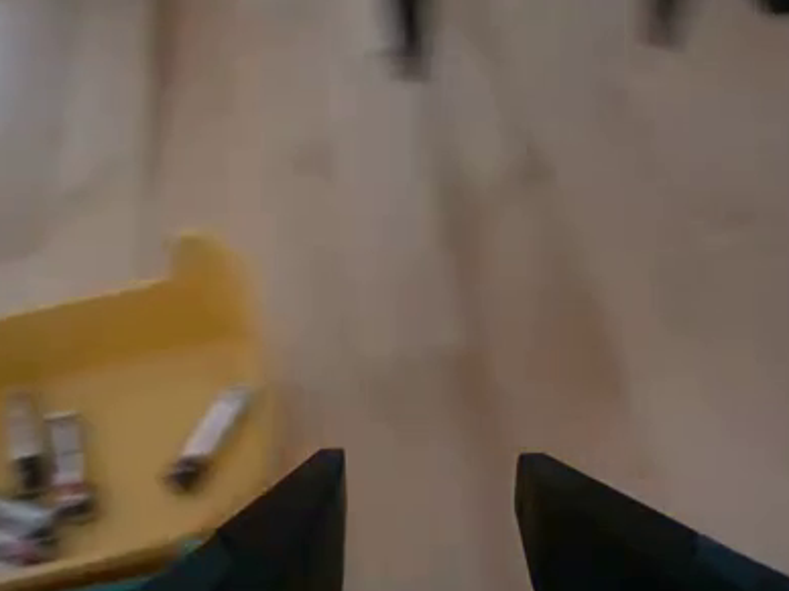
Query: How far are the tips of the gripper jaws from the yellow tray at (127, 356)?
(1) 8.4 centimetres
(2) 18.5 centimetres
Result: 2
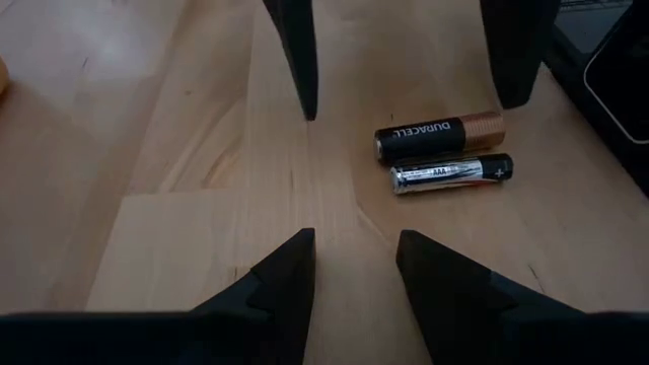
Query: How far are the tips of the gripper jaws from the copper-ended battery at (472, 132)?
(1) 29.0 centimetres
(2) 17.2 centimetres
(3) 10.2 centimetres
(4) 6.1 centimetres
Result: 4
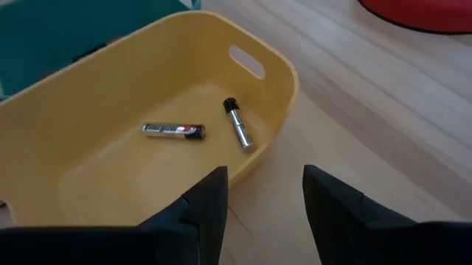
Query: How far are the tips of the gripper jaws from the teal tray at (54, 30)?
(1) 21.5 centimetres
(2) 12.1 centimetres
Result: 1
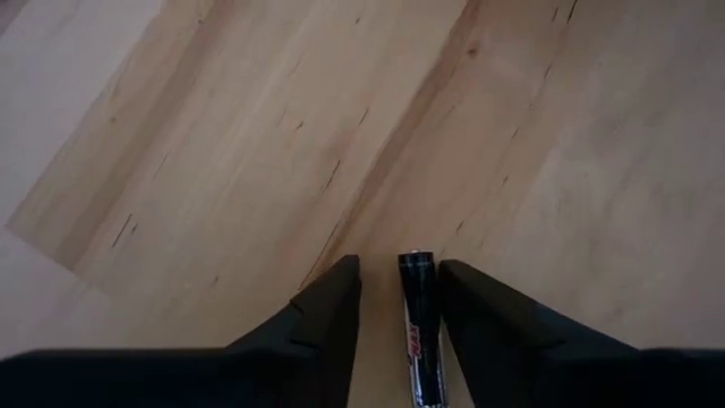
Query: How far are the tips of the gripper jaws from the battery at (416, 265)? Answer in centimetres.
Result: 1.2 centimetres
